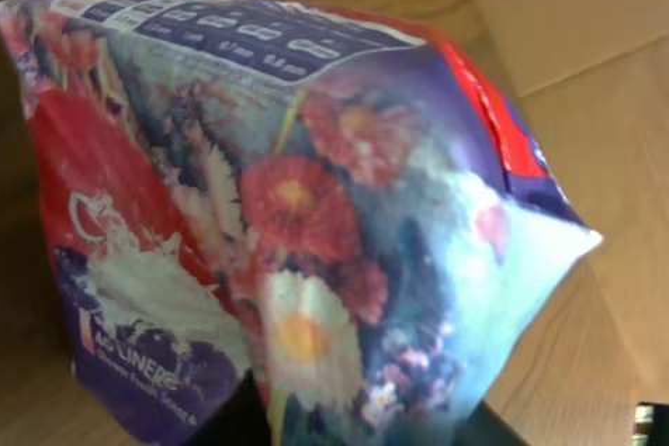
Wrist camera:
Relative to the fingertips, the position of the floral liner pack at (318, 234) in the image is higher.
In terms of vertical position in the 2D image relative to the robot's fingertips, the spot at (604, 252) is further up.
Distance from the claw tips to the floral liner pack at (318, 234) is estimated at 4.2 cm.
